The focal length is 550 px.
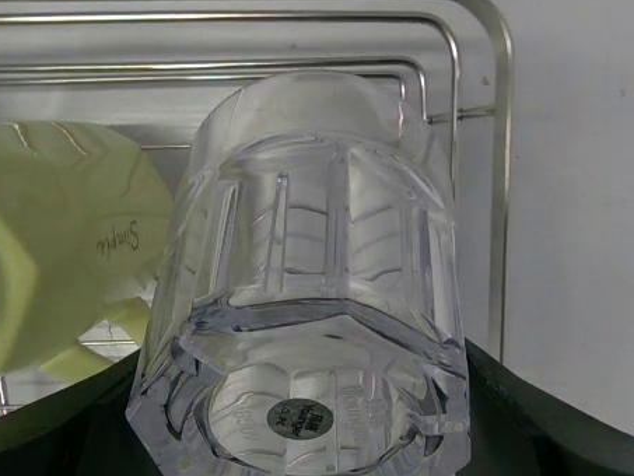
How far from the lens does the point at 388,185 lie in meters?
0.113

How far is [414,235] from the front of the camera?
0.353 feet

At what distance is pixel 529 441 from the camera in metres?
0.078

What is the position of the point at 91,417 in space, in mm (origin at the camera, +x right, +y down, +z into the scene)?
(-37, 30, 89)

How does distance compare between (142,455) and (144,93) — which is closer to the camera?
(142,455)

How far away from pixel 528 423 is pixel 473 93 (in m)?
0.210

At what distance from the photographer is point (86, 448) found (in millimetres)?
87

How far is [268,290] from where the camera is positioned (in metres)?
0.095

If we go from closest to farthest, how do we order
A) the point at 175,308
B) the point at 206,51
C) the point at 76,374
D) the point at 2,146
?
the point at 175,308, the point at 2,146, the point at 76,374, the point at 206,51

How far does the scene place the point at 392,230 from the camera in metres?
0.106

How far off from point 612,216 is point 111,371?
0.836ft

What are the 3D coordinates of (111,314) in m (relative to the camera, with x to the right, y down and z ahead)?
(-0.071, 0.027, 0.191)

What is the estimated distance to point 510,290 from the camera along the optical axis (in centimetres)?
28.0

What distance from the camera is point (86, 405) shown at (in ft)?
0.304

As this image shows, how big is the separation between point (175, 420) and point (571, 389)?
0.254 metres

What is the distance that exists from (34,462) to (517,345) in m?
0.258

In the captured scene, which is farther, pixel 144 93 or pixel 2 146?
pixel 144 93

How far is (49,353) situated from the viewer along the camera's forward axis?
0.529 ft

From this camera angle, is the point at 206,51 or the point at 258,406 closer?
the point at 258,406

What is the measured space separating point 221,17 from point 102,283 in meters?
0.146

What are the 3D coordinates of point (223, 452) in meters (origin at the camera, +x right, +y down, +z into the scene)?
(-0.019, 0.043, 0.108)

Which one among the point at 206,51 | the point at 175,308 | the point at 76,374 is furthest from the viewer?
the point at 206,51

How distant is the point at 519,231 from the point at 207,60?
17.3cm
